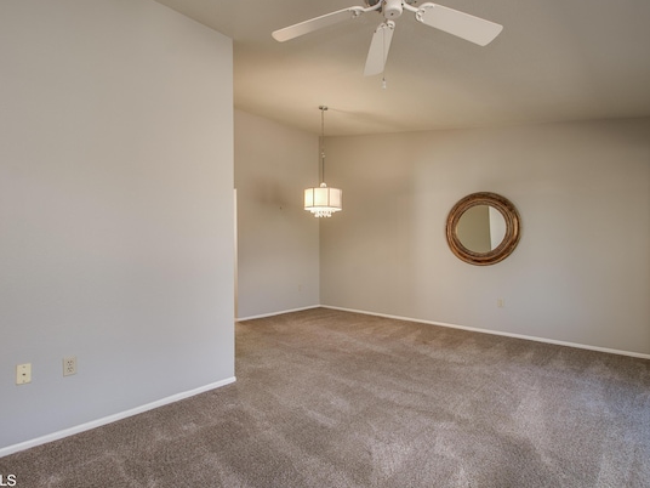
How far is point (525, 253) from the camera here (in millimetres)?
4804

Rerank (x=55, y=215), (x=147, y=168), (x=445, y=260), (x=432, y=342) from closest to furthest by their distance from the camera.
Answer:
(x=55, y=215) < (x=147, y=168) < (x=432, y=342) < (x=445, y=260)

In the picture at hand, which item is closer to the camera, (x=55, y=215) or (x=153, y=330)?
(x=55, y=215)

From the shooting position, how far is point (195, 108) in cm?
294

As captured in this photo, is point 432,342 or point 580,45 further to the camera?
point 432,342

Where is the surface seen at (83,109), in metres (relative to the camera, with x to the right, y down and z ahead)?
(-1.51, -0.83, 2.36)

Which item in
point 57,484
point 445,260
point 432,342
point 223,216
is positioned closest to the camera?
point 57,484

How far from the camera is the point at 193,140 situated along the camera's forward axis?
294 cm

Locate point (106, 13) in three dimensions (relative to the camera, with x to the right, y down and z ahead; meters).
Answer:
(-1.41, -1.48, 2.44)

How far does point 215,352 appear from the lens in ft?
10.2

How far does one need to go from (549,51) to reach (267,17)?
82.7 inches

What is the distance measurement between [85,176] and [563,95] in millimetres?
4129

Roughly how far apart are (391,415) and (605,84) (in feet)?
10.9

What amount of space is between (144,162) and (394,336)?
137 inches

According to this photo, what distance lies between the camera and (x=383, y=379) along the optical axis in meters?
3.37

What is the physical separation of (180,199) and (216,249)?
50cm

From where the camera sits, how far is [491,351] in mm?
4230

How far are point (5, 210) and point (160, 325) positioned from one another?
3.87 ft

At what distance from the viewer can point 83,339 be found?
2372 millimetres

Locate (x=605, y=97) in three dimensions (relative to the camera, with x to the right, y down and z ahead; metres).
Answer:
(2.65, -1.38, 3.68)

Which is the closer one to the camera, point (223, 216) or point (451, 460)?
point (451, 460)

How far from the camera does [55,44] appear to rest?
225cm

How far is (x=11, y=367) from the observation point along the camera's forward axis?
2.11 metres
